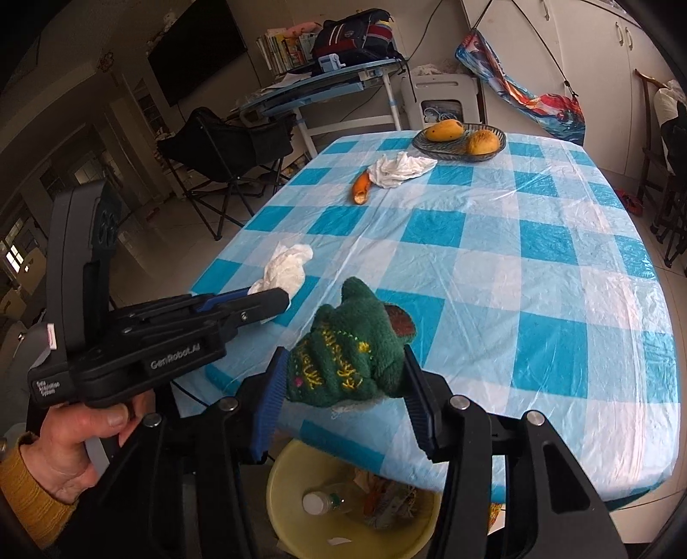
What depth would a depth sensor at the camera report for the yellow bin at 298,493? Answer in a sentence.
=> In camera coordinates, the yellow bin at 298,493 has a depth of 11.8 in.
Judge whether the tissue at 286,269 lies more than 3 in away from the camera.
=> yes
Depth estimate for the point at 508,203, please. Answer in a sentence.
=> The distance between the lens and the point at 508,203 is 8.8 in.
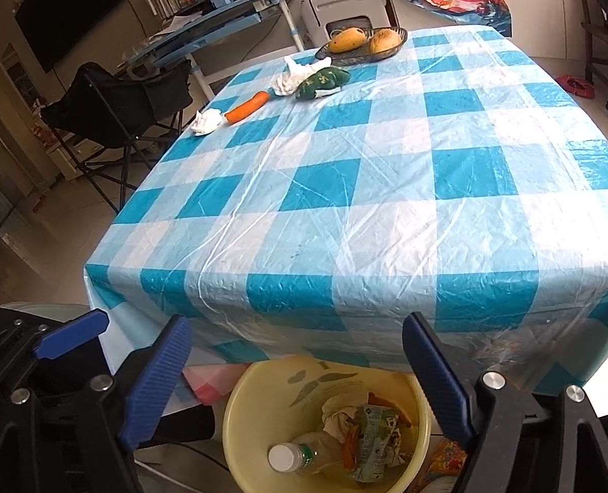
What depth would a depth sensor at the camera report for the plastic bottle at 292,456? Answer in a sentence.
=> In camera coordinates, the plastic bottle at 292,456 has a depth of 12.5 in.
Judge whether the point at 368,416 lies more than 13 in away from the camera.
=> yes
Depth estimate for the yellow basin at 246,456, please. Answer in a sentence.
=> The distance between the lens and the yellow basin at 246,456 is 11.6 in.
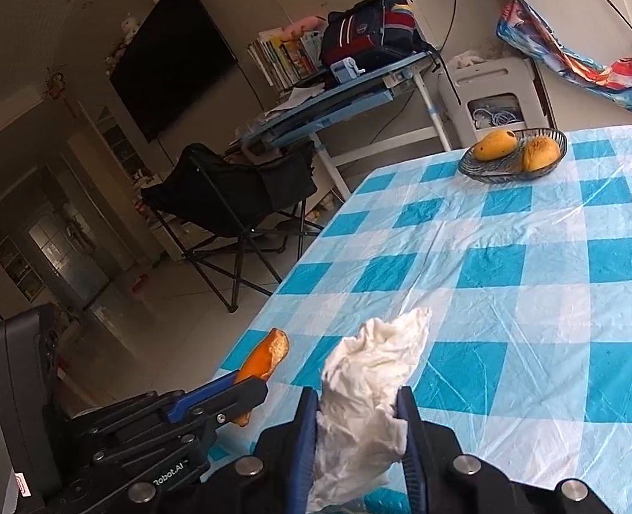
What depth would a depth sensor at the camera report for the point at 468,101? Answer in a sentence.
=> In camera coordinates, the point at 468,101 has a depth of 44.6 in.
Judge whether the crumpled tissue at 371,387 lies more than 6 in away from the camera.
=> no
Depth estimate for the point at 159,345, please. Answer in a sentence.
=> The distance between the lens and the point at 159,345 is 71.8 in.
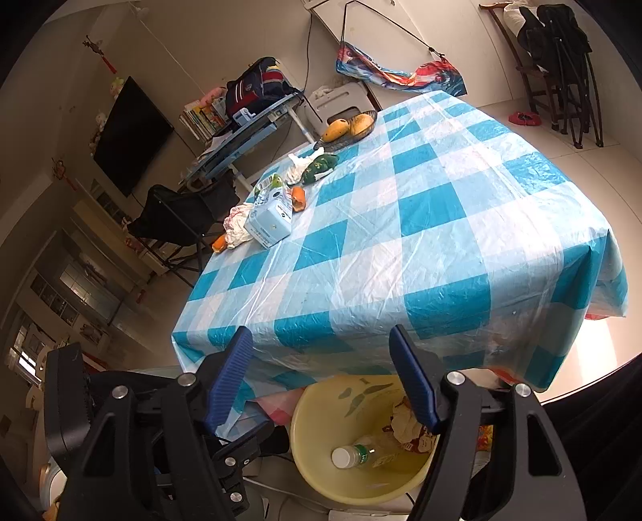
What depth would a depth sensor at the camera report for the tissue at 299,166? Answer in a sentence.
=> In camera coordinates, the tissue at 299,166 has a depth of 15.4 in.
Judge whether the crumpled white wrapper at 237,227 lies more than 30 in away from the camera.
=> no
Depth estimate for the pale yellow bin at 305,425, please. Answer in a sentence.
=> The distance between the lens and the pale yellow bin at 305,425 is 12.4 in.
